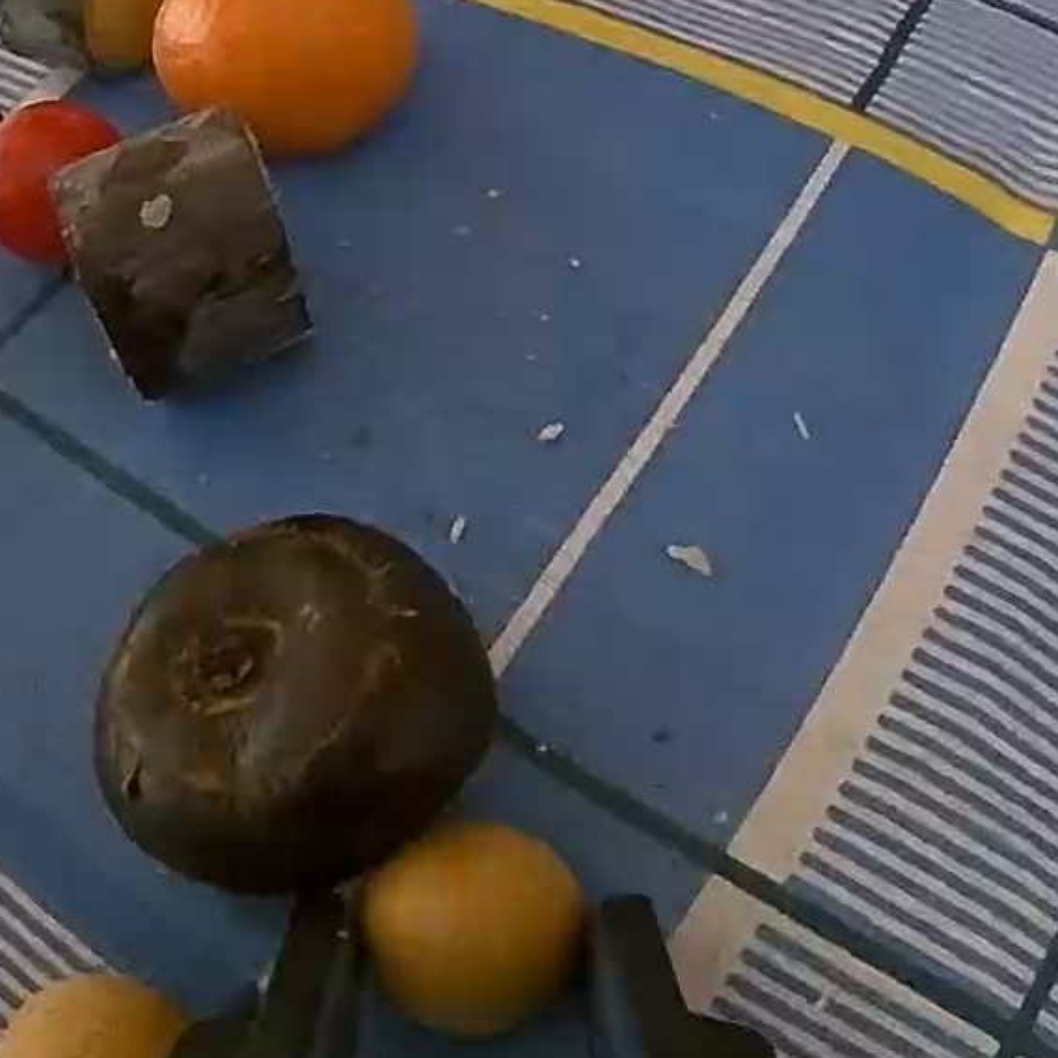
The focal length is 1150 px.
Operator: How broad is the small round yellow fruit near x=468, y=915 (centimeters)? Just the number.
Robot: 2
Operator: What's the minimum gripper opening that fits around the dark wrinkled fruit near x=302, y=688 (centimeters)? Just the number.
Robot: 4
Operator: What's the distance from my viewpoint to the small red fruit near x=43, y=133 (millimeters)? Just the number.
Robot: 151
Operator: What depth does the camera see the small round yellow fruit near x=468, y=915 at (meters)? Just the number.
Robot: 0.11
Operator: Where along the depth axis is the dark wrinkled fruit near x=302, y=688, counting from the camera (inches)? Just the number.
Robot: 5
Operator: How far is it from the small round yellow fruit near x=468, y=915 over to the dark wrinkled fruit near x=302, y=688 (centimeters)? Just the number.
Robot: 3
